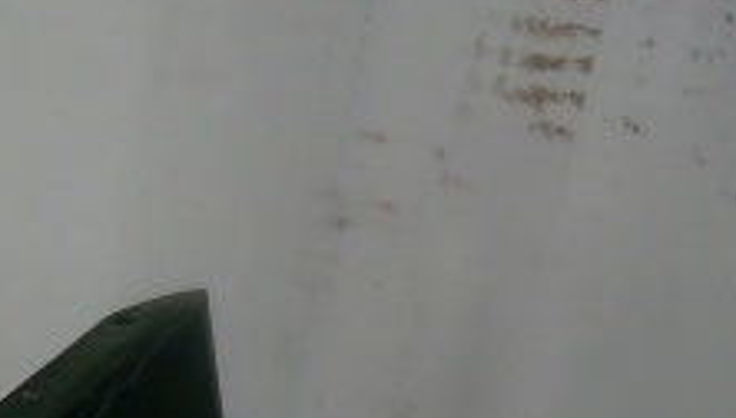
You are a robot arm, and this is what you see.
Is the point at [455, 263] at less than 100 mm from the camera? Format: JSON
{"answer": false}
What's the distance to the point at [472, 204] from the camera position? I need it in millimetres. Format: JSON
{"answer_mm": 245}
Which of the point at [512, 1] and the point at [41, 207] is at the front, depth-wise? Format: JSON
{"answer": "point at [512, 1]"}
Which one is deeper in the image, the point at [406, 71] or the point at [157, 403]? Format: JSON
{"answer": "point at [406, 71]"}
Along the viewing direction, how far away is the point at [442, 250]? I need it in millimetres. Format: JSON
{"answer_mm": 248}
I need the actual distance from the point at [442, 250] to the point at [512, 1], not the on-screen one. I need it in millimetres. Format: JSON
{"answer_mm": 86}
